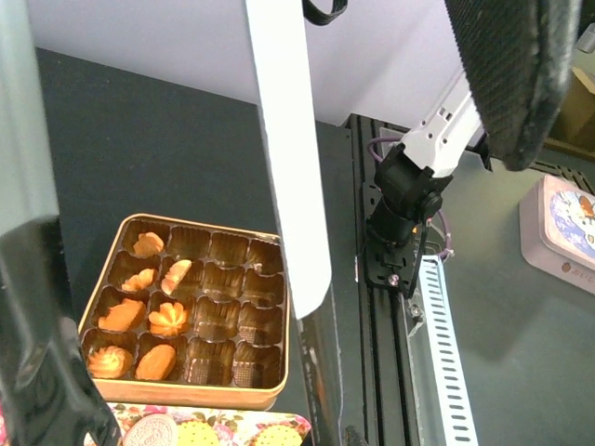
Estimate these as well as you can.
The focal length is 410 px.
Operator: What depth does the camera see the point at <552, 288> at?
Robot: 60.7 cm from the camera.
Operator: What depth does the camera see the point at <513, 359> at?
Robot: 49.9 cm from the camera.
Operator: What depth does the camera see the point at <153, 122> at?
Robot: 64.1 cm from the camera.
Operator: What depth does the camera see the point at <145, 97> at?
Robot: 67.7 cm from the camera.
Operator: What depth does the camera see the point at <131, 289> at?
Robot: 40.8 cm from the camera.
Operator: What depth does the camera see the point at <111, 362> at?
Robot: 36.7 cm from the camera.
